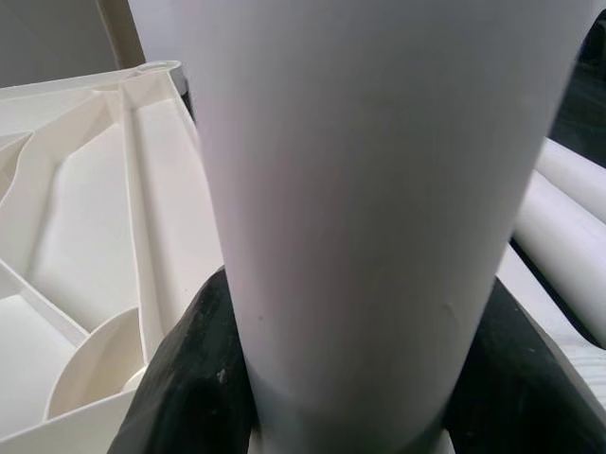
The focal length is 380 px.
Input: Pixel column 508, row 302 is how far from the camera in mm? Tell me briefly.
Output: Looks like 63mm.
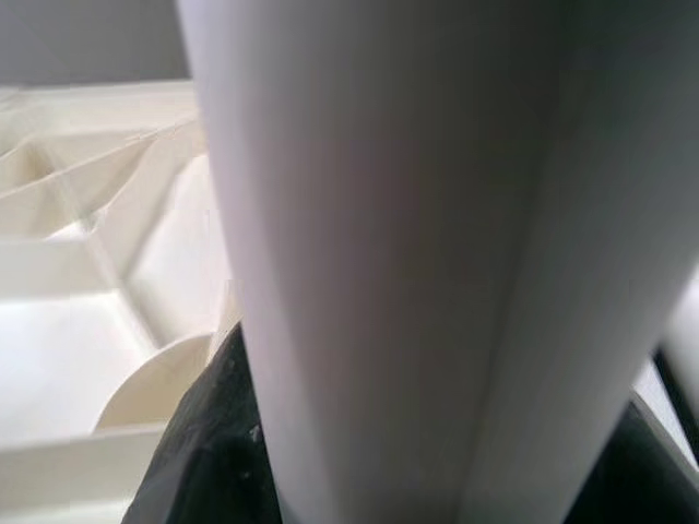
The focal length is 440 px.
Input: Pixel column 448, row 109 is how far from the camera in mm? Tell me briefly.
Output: Looks like 39mm.
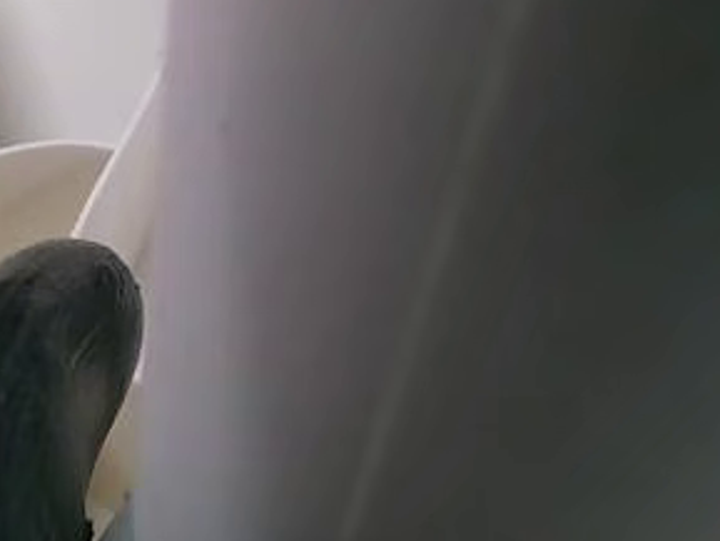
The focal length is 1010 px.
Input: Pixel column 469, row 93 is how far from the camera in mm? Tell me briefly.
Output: Looks like 47mm.
